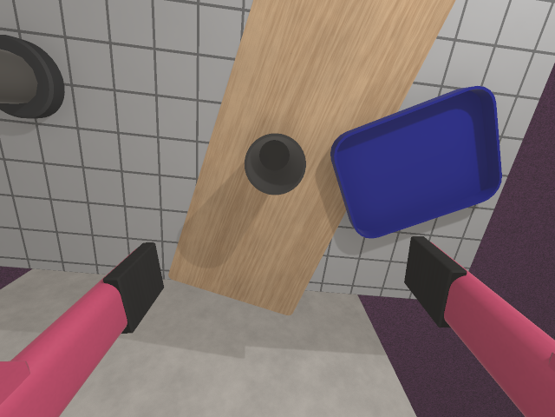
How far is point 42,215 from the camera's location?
38.5 centimetres

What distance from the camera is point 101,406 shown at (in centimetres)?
49.9

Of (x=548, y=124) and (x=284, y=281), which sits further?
(x=548, y=124)

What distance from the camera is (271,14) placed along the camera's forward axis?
12.09 inches

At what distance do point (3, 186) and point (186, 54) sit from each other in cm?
32.5

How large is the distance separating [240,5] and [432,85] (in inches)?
10.24

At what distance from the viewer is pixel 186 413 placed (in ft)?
1.655

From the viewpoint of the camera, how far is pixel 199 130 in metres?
0.350

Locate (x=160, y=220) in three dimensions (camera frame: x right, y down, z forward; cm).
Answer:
(-17.7, 1.8, 39.2)

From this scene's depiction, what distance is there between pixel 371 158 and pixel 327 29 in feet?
0.563

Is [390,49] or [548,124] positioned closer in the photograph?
[390,49]

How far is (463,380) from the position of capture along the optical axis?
5.920ft

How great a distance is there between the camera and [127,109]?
0.339 meters

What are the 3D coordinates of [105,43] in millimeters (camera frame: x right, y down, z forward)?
(-209, -200, 314)

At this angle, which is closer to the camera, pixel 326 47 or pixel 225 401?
pixel 326 47

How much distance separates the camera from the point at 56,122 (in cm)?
34.2

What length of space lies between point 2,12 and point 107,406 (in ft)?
2.106
